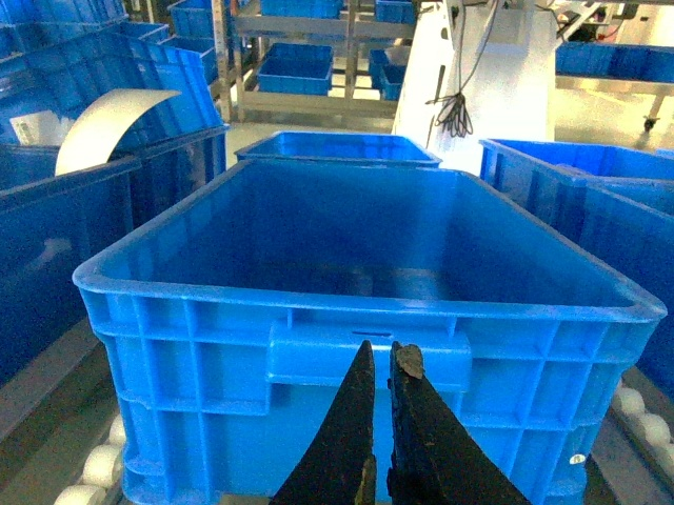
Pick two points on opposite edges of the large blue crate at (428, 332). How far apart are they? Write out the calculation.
Physical size ≈ 29.1 cm
Edge pixels: (96, 332), (650, 332)
Apparent size = 650 − 96 = 554 px
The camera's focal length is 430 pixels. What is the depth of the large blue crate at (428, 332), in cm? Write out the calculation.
Distance = focal length × physical size ÷ apparent size = 430 × 29.1 ÷ 554 = 22.6 cm
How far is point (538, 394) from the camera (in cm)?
23.8
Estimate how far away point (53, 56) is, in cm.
57.8
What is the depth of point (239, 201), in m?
0.533
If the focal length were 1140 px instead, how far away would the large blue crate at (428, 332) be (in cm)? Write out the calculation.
Distance = focal length × physical size ÷ apparent size = 1140 × 29.1 ÷ 554 = 59.9 cm
